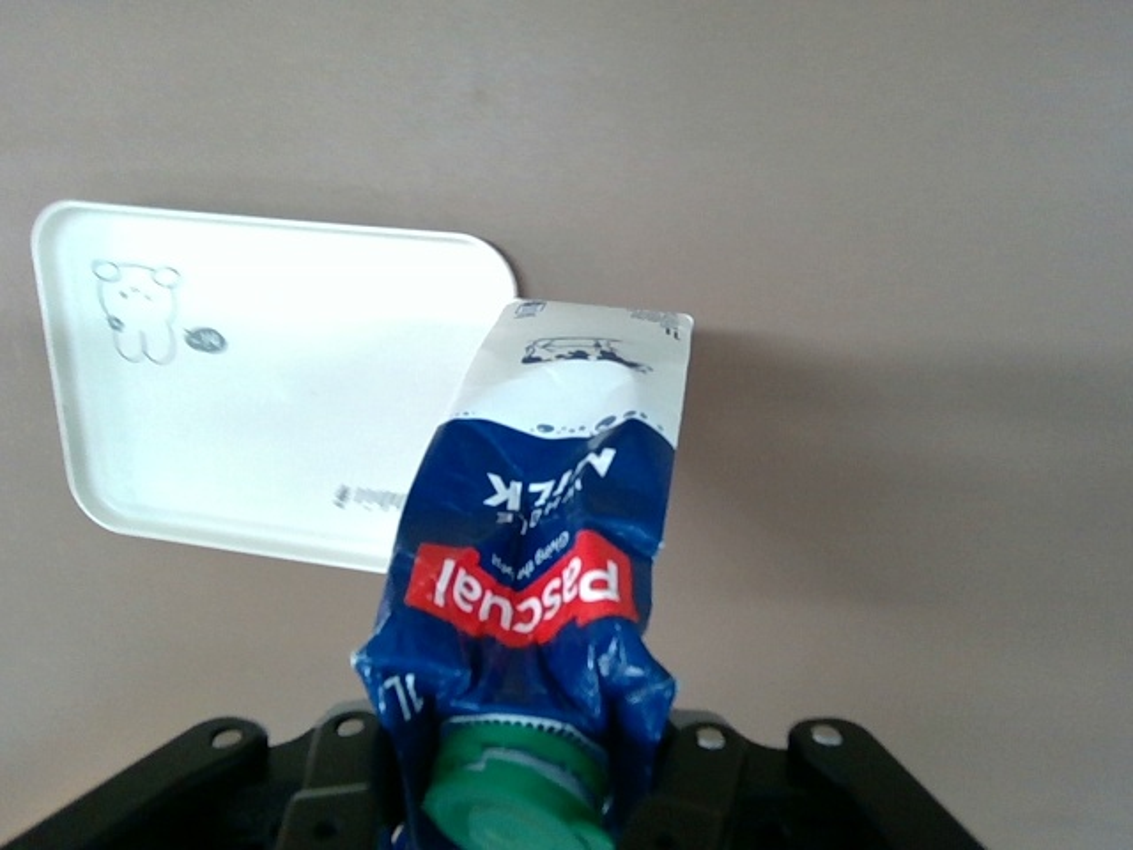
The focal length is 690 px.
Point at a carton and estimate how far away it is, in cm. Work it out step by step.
Location: (531, 532)
Edge pixels: (388, 571), (650, 583)
Apparent size = sqrt((650 - 388)^2 + (583 - 571)^2) = 262 px
Actual size ≈ 5.0 cm
Depth = focal length * actual size / apparent size = 690 * 5.0 / 262 = 13.2 cm
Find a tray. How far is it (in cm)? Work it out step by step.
Location: (266, 392)
Edge pixels: (249, 554), (278, 220)
Apparent size = sqrt((278 - 249)^2 + (554 - 220)^2) = 335 px
Actual size ≈ 22.7 cm
Depth = focal length * actual size / apparent size = 690 * 22.7 / 335 = 46.8 cm
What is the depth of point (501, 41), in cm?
36.3
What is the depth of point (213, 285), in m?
0.43
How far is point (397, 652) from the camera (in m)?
0.12
